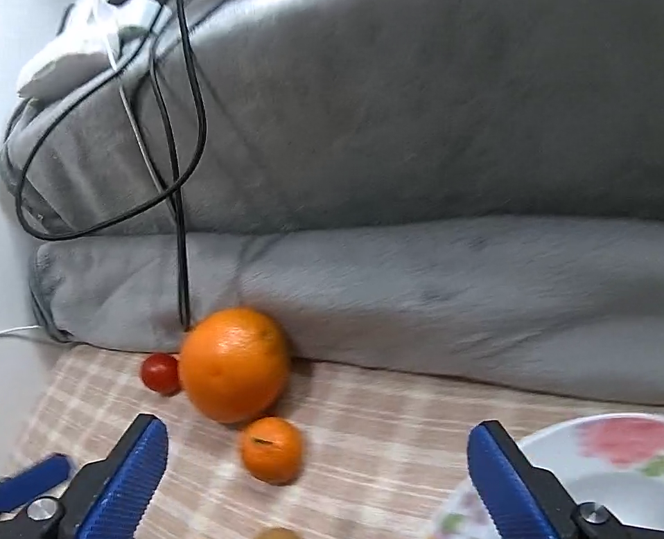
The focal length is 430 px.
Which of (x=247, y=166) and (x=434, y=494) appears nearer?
(x=434, y=494)

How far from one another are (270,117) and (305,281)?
0.093 meters

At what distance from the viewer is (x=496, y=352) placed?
0.205 meters

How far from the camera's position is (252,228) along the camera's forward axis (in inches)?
11.44

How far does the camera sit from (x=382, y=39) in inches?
6.27

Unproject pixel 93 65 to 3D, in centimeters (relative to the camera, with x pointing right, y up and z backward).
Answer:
(-17.6, 15.9, -26.0)

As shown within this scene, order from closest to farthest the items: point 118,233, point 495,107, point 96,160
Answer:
point 495,107 < point 96,160 < point 118,233

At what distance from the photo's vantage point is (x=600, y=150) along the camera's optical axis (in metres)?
0.158

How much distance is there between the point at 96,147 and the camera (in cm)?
27.1

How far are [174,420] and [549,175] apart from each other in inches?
11.21

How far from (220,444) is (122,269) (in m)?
0.178

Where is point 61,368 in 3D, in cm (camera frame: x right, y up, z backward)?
(-28.2, -9.9, -37.2)

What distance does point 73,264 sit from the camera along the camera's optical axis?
14.04 inches

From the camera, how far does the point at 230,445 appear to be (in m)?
0.253

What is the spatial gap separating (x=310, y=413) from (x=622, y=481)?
0.183m

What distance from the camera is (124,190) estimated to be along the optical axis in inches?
11.94

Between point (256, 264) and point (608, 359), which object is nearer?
point (608, 359)

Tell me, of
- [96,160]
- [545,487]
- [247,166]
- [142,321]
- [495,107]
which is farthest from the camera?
[142,321]

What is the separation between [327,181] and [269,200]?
47 millimetres

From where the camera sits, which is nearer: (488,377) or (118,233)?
(488,377)

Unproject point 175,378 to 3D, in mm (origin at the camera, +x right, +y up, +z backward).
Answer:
(-116, -80, -295)

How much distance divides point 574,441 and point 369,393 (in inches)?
4.93

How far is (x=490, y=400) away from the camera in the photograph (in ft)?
0.714
